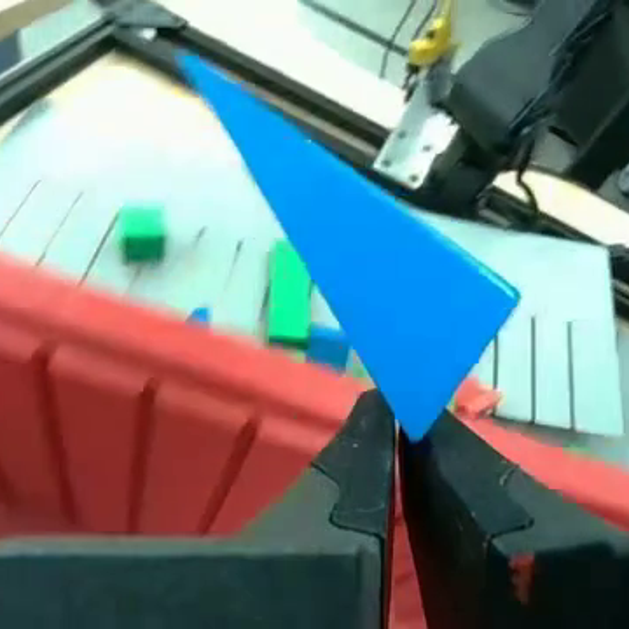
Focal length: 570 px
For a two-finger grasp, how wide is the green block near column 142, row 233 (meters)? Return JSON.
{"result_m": 0.031}

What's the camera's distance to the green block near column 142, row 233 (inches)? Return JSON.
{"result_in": 15.8}

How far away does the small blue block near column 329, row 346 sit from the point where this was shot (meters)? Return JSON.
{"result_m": 0.413}

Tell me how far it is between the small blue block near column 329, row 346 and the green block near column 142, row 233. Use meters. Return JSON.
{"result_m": 0.156}

